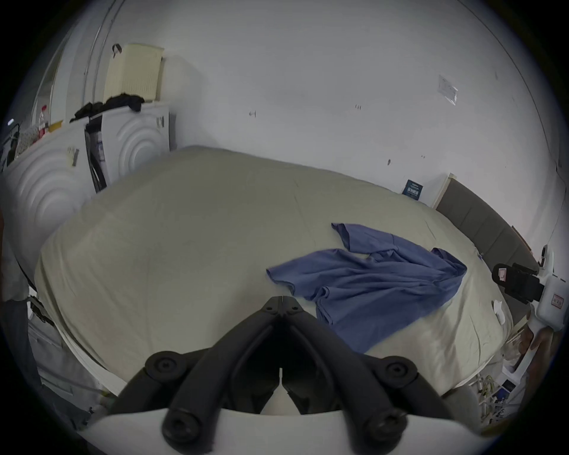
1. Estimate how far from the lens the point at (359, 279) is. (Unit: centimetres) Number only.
31.3
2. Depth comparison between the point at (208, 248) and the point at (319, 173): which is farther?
point at (319, 173)
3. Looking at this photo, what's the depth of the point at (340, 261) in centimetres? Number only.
35.9
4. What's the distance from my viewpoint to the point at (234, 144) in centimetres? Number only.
104.1
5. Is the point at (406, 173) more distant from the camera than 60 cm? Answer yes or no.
yes
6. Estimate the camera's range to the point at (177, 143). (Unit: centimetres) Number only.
104.6
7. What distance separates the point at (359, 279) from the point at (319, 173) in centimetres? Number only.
73.1
